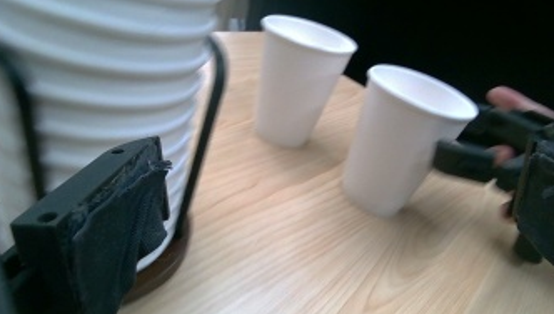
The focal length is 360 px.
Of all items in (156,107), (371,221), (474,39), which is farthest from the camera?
(474,39)

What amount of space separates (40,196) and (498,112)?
325mm

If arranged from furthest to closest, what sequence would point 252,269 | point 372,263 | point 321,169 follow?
point 321,169, point 372,263, point 252,269

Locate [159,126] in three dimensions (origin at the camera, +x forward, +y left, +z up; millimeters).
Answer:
(155, 49, 13)

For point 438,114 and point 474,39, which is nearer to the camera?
point 438,114

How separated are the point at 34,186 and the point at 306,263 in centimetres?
16.4

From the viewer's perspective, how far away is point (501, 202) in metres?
0.38

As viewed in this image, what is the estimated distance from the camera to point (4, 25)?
12.3 cm

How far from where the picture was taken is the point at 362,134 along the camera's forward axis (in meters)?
0.29

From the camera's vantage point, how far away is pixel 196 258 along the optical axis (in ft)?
0.76

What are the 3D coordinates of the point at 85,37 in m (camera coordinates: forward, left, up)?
(0.122, 0.062, 0.039)

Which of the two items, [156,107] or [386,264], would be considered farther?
[386,264]

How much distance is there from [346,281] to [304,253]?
0.112 ft

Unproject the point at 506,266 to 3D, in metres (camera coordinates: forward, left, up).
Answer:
(0.296, -0.195, -0.093)

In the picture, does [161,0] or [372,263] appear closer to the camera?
[161,0]

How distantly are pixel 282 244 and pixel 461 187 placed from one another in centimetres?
24.1

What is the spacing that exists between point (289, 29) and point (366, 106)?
13.0 centimetres

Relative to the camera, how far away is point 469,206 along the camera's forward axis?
36.2 centimetres

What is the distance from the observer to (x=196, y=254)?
232 mm

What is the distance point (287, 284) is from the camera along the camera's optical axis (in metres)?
0.23

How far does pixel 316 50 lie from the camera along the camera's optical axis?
29.9cm

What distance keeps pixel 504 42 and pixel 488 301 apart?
0.99 m

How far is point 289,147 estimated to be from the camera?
0.37m
